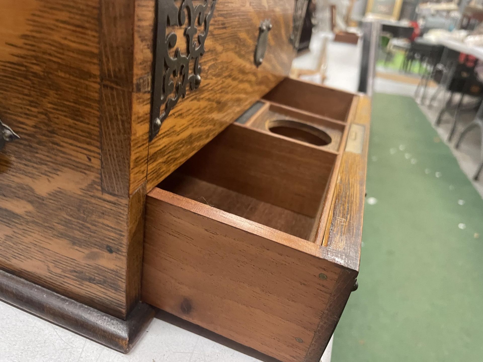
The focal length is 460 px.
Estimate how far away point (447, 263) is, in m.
0.473
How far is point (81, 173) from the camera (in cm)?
23.9
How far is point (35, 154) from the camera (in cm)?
24.4
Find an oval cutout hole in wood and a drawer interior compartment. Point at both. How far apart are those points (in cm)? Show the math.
Oval cutout hole in wood: at (299, 132), depth ≈ 42.2 cm
Drawer interior compartment: at (258, 179), depth ≈ 37.0 cm
Offset in the image plane ≈ 6.0 cm
Depth offset = 42.2 - 37.0 = 5.2 cm
Distance = sqrt(offset in the image plane^2 + depth offset^2) = sqrt(6.0^2 + 5.2^2) = 7.9 cm
